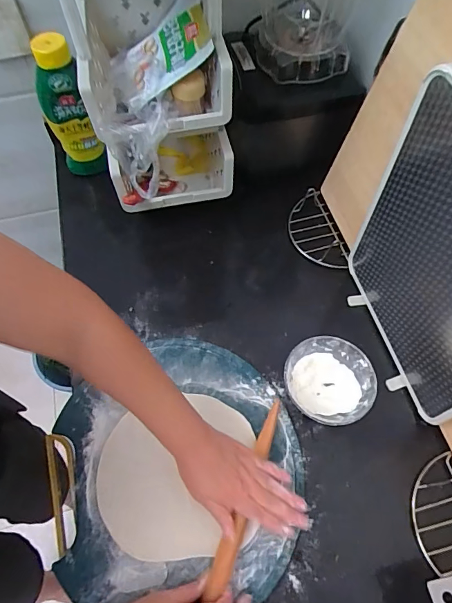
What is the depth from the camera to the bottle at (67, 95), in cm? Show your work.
Edges: (41, 33), (90, 175)
Real span parallel to the image plane ≈ 26.3 cm
Apparent span = √((90 − 41)² + (175 − 33)²) = 150 px
Focal length ≈ 410 px
Depth = focal length × real span / apparent span = 410 × 26.3 / 150 = 71.9 cm
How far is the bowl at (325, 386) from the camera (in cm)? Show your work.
Edges: (284, 380), (377, 380)
Real span parallel to the image plane ≈ 13.1 cm
Apparent span = 377 − 284 = 93 px
Depth = focal length × real span / apparent span = 410 × 13.1 / 93 = 57.8 cm
